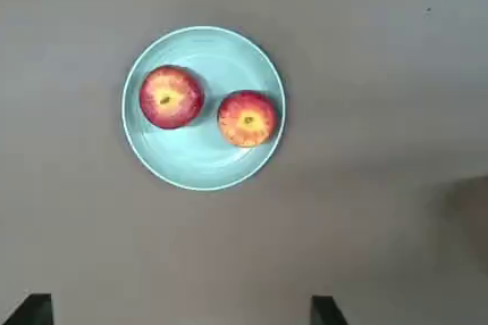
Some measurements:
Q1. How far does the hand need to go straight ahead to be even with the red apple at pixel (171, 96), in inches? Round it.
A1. The axial distance from the jaws to the red apple at pixel (171, 96) is 14 inches.

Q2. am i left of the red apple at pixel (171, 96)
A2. No

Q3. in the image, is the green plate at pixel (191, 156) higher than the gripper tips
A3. Yes.

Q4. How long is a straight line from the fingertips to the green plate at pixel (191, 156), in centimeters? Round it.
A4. The gap from the gripper tips to the green plate at pixel (191, 156) is around 41 centimeters.

